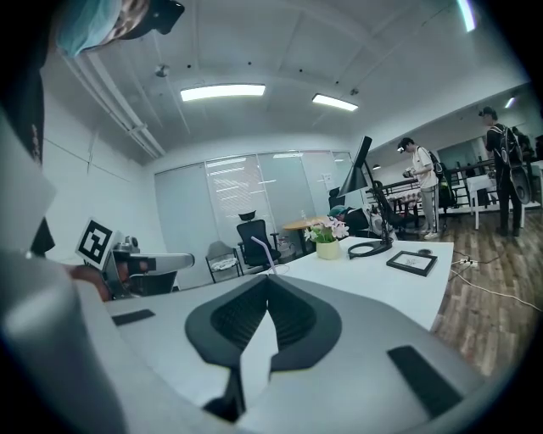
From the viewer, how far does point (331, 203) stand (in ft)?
8.801

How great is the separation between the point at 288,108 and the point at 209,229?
3.454 metres

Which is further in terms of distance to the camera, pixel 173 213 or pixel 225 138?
pixel 225 138

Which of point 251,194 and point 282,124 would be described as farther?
point 282,124

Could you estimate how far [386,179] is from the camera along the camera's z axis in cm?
334.5

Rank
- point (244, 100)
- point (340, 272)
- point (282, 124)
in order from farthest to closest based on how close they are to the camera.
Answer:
point (282, 124)
point (244, 100)
point (340, 272)

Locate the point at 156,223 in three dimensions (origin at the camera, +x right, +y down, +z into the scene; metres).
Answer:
(-2.211, 0.168, 2.000)

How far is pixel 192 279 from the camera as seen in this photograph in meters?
2.125

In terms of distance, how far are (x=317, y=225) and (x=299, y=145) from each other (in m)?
3.005

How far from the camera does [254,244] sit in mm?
2161

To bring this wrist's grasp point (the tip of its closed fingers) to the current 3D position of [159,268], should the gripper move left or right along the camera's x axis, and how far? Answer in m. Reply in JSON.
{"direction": "left", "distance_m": 0.156}

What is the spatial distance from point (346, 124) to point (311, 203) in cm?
315.1

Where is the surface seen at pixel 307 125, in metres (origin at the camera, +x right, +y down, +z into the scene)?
(1.030, -2.496, 3.107)

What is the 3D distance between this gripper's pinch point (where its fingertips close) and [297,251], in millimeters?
2753

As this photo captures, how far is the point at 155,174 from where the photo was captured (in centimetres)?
205.5

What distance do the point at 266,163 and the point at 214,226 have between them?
5.715ft

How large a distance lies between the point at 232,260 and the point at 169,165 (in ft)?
7.532

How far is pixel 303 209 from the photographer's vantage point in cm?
286.4

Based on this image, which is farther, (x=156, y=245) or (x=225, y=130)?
(x=225, y=130)

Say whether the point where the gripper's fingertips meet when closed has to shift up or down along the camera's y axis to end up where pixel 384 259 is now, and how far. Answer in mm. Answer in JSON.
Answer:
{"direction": "down", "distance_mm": 122}

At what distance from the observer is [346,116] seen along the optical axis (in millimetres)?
3155

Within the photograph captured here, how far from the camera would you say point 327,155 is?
3225 millimetres

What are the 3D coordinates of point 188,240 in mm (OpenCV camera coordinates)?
(-1561, 489, 2180)

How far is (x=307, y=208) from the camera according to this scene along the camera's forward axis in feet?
9.493

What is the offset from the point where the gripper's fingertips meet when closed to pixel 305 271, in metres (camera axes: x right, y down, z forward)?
(0.158, 0.193, 0.409)

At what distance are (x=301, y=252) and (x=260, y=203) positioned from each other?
139.6 cm

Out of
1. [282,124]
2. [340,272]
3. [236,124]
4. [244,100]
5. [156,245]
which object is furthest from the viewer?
[282,124]
